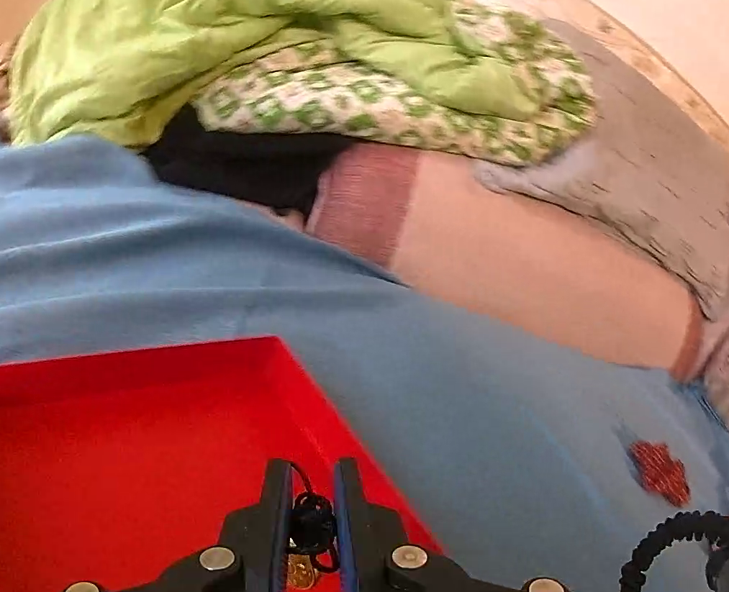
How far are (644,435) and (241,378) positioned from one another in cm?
53.3

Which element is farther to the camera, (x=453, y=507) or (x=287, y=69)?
(x=287, y=69)

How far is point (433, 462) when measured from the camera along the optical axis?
12.25 inches

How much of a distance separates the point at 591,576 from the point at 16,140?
0.783m

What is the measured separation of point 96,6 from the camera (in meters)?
0.410

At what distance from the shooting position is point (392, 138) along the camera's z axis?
55.1cm

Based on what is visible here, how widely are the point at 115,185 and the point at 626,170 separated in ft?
2.387

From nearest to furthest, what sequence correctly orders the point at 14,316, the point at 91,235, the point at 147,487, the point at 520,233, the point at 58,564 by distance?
the point at 58,564 < the point at 147,487 < the point at 14,316 < the point at 91,235 < the point at 520,233

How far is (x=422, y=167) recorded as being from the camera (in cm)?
56.8

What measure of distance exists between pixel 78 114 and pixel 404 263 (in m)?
0.456

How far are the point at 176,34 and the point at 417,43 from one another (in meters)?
0.310

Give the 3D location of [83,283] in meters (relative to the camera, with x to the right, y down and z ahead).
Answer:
(-0.221, -0.017, 0.301)

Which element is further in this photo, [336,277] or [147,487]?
[336,277]

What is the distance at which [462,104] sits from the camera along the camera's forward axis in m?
0.539

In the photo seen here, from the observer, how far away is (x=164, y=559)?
16.7cm

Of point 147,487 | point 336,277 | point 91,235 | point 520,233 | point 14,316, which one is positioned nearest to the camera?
point 147,487

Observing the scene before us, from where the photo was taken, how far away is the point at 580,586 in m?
0.252

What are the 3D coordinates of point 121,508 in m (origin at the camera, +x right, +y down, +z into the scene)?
(-0.121, 0.104, 0.178)

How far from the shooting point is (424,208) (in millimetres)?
572

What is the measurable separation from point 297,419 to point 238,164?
1.266 ft

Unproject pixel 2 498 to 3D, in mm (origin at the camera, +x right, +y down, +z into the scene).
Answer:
(-175, 93, 144)

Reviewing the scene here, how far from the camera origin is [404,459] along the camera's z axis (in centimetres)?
30.3

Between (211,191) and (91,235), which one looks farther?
(211,191)
